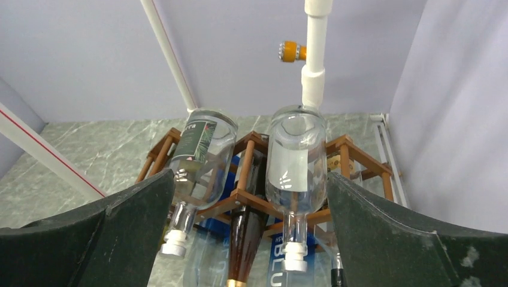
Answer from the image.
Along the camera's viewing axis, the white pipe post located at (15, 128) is 12.6 in out.
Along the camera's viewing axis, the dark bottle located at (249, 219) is 16.8 in out.
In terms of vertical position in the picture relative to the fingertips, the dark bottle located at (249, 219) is further down.
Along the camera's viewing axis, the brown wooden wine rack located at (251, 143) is 17.4 in out.
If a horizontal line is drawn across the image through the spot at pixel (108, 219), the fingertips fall above it.
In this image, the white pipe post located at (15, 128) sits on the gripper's left.
